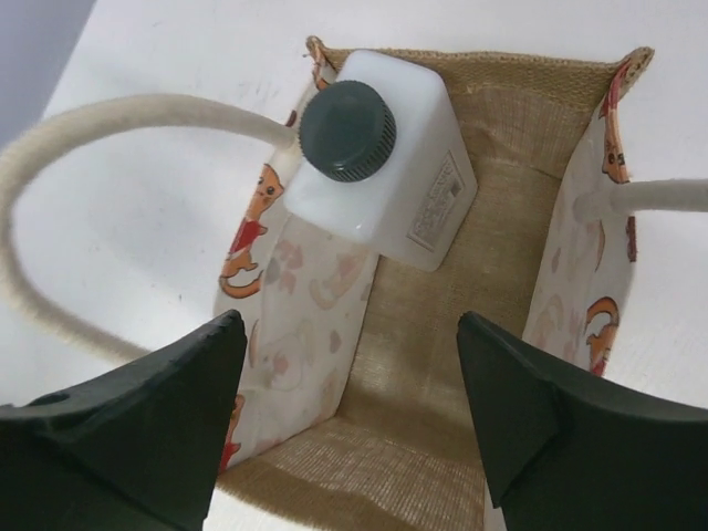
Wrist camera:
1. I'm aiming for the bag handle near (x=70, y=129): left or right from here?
Left.
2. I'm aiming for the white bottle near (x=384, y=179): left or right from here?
Right.
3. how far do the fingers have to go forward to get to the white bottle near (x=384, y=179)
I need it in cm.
4.9 cm.
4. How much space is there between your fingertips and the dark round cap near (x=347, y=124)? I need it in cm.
7.0 cm.
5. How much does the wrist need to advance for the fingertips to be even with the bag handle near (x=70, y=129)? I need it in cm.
2.0 cm.
